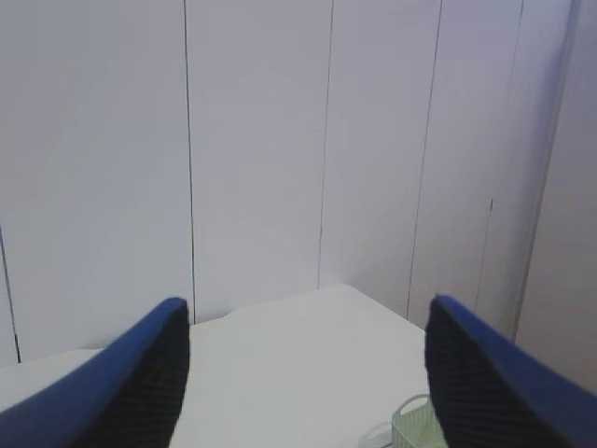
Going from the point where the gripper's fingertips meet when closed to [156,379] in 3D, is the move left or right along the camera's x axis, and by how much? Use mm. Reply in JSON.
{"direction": "left", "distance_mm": 32}

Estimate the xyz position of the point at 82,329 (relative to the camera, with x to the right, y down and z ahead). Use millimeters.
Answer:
(-510, 284, 1087)

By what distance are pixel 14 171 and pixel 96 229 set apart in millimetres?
200

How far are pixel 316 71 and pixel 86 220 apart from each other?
672 mm

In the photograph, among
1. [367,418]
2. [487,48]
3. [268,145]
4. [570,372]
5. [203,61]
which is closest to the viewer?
[367,418]

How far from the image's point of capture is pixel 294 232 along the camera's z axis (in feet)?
4.343

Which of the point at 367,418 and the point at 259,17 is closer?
the point at 367,418

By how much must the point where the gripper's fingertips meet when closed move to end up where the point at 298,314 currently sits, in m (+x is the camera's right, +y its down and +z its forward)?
(-0.007, 0.262, 1.166)

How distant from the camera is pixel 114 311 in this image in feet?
3.657

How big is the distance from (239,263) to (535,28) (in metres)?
1.294

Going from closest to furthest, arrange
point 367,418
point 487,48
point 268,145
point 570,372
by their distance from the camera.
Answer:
point 367,418 → point 268,145 → point 487,48 → point 570,372

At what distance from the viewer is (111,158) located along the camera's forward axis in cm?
100.9

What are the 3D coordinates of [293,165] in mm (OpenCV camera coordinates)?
(-18, -119, 1257)

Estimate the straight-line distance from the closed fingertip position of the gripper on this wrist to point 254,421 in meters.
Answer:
0.845

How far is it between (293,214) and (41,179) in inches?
24.63

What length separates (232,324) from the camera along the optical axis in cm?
122.3

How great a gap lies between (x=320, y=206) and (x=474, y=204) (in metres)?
0.694

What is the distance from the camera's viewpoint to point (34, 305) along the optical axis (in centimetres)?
101.5

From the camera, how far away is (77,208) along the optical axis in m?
1.004

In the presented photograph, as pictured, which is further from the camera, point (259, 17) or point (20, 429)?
point (259, 17)

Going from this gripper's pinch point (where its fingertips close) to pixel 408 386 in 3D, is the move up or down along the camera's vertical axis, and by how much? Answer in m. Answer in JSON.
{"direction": "down", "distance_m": 0.350}

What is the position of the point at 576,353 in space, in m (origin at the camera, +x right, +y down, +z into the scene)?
(1.147, 0.598, 1.923)

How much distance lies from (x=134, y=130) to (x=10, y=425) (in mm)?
1026

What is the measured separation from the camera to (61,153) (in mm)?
955

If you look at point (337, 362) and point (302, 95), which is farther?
point (302, 95)

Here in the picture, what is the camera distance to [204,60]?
3.454 feet

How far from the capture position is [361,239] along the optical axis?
4.822ft
